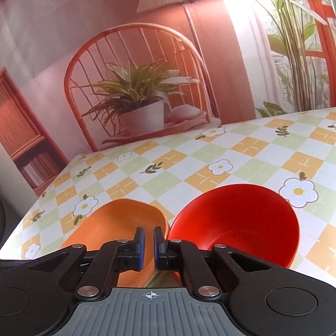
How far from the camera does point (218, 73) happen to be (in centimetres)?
51.5

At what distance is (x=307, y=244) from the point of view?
173 millimetres

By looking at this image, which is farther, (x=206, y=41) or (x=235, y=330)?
(x=206, y=41)

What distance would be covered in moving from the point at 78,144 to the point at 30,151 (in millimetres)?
199

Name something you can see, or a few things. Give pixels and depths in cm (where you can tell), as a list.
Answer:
- red bowl [238,219]: 20.8 cm
- orange plate [115,225]

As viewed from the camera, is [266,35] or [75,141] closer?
[266,35]

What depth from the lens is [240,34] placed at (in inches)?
17.31

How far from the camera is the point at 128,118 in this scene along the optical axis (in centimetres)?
60.7

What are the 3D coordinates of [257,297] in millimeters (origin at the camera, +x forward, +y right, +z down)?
(49, 29, 39)

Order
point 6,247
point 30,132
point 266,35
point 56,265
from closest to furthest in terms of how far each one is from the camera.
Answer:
point 56,265
point 6,247
point 266,35
point 30,132

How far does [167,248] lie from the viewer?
3.96 inches

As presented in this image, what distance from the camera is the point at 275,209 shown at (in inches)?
6.88

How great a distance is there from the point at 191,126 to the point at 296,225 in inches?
19.54

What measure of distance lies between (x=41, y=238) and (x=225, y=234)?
1.115ft

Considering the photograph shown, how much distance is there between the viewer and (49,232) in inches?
13.29

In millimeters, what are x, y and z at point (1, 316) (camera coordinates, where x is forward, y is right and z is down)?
(29, -44, 39)

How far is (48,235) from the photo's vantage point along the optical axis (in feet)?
1.08

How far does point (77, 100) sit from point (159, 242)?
0.57m
